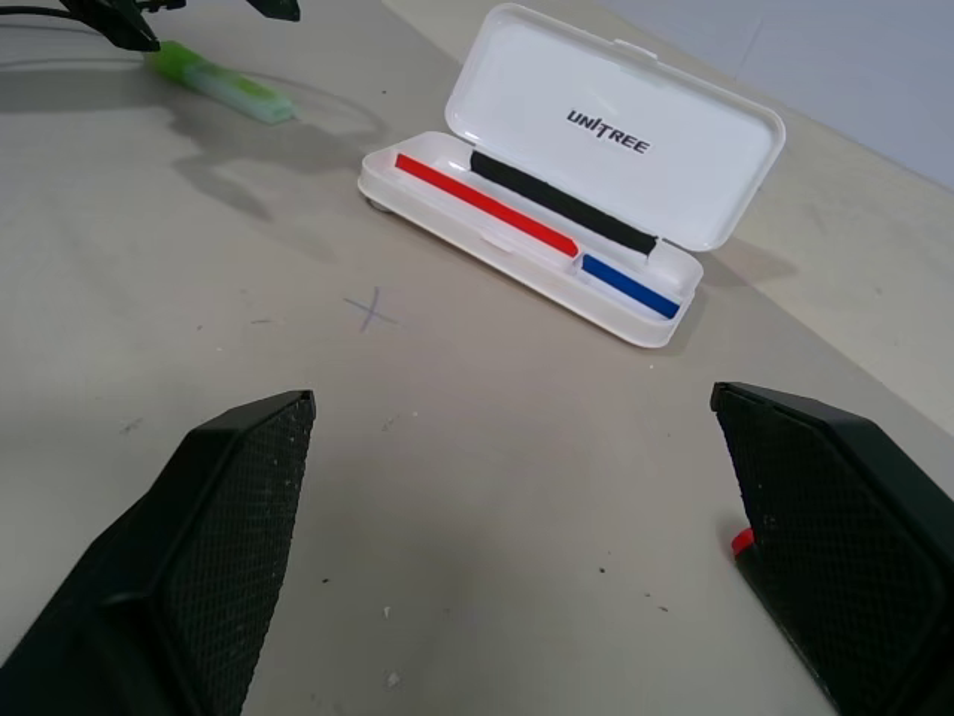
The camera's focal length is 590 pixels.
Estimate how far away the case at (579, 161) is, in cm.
34.8
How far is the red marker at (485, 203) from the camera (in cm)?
34.0
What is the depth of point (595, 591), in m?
0.19
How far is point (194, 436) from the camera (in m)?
0.07
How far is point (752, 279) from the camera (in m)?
0.36
